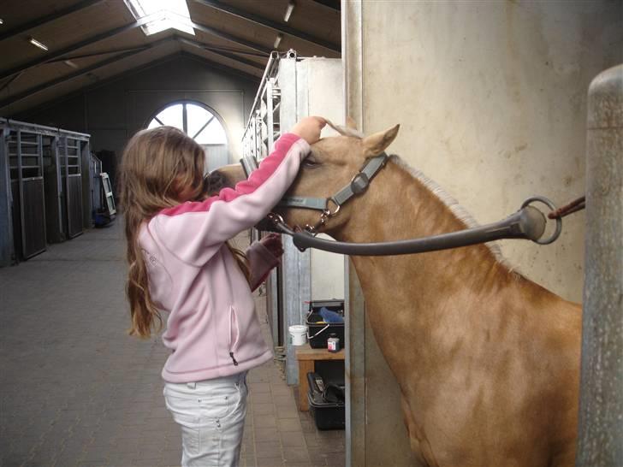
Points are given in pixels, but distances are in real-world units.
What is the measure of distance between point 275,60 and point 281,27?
8.33 m

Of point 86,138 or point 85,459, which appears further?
point 86,138

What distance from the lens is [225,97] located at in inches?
890

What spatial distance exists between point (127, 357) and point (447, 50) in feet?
14.3

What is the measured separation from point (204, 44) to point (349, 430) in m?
18.1

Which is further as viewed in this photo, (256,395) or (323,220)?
(256,395)

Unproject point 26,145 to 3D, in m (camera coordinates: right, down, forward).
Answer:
(-6.48, -2.00, 14.36)

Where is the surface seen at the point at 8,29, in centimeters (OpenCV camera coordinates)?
(-595, -400, 1235)

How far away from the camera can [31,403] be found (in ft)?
15.3

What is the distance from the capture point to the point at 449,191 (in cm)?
265

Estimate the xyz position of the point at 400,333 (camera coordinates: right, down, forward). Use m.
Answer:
(0.27, 0.31, 1.95)

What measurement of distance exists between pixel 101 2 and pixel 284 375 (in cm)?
1006

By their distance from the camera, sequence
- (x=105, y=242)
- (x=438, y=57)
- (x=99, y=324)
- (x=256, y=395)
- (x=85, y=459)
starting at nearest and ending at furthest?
(x=438, y=57), (x=85, y=459), (x=256, y=395), (x=99, y=324), (x=105, y=242)

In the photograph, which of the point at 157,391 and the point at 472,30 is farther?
the point at 157,391

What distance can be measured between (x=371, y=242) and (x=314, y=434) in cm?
247

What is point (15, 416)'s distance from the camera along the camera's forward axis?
4.39m

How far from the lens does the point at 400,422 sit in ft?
8.99

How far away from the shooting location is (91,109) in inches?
875

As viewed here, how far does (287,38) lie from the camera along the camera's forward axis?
13.7m

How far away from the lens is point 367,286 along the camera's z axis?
2006mm

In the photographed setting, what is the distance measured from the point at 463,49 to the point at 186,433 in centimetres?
182

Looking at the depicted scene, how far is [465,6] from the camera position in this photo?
2561 millimetres

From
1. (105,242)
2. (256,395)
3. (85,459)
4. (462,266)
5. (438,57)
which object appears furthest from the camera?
(105,242)
